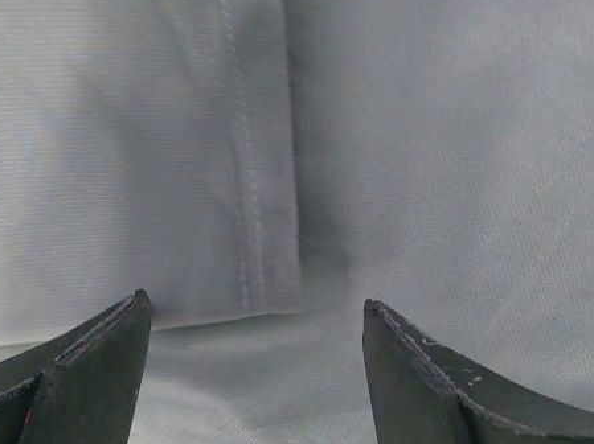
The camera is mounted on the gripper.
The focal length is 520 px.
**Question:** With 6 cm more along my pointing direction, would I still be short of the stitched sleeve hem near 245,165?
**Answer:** No

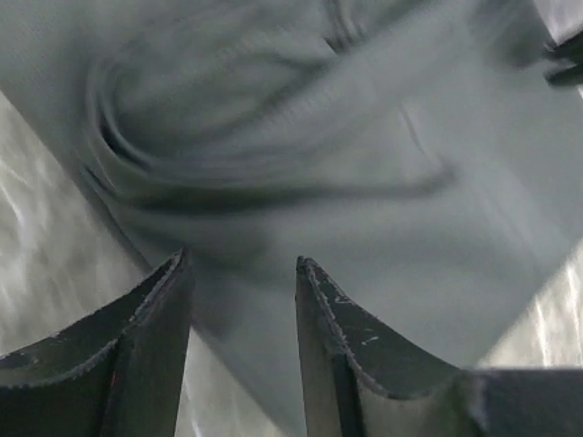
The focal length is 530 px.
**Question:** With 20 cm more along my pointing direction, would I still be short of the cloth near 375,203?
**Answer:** No

